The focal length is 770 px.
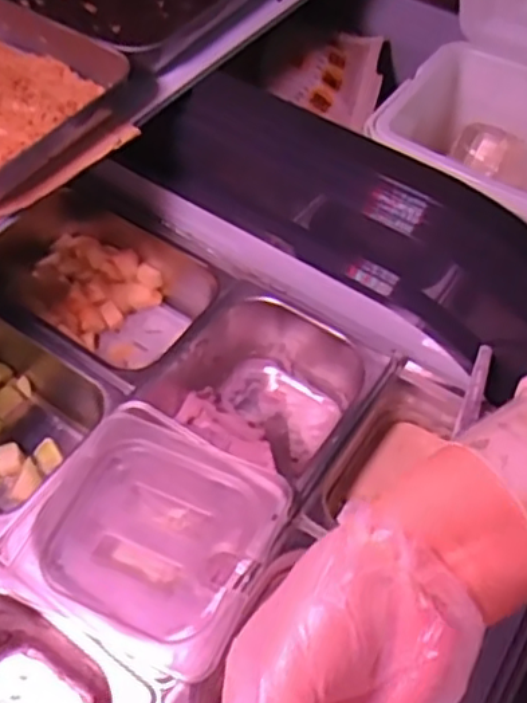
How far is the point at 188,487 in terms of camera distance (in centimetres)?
63.5

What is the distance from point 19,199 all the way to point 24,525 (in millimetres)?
252

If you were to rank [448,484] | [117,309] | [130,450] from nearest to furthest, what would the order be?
[448,484]
[130,450]
[117,309]

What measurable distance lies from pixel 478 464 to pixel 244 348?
0.492 m

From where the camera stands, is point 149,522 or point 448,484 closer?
point 448,484

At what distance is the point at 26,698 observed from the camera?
655mm

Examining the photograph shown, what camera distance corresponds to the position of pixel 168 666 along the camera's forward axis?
56.0cm

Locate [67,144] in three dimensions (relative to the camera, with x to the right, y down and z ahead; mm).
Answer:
(-153, -162, 593)

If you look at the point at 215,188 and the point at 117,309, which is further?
the point at 117,309

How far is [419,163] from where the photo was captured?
0.636 m

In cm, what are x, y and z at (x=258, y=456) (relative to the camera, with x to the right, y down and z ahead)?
(-0.4, 9.3, 70.0)

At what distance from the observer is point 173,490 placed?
0.636m

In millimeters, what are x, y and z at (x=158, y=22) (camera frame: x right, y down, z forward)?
(-100, -311, 702)

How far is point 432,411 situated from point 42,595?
0.360 metres

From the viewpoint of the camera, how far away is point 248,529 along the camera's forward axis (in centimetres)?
62.0

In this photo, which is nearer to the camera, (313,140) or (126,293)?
(313,140)

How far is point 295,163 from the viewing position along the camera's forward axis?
2.152 ft

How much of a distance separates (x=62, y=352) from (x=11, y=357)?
0.391ft

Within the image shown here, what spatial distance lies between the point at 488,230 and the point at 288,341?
0.807 ft

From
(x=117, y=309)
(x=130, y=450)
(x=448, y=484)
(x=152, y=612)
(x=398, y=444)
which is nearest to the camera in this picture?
(x=448, y=484)

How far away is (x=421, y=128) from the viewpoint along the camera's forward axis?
0.826 metres

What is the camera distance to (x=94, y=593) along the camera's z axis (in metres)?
0.592

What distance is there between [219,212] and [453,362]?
0.861 feet
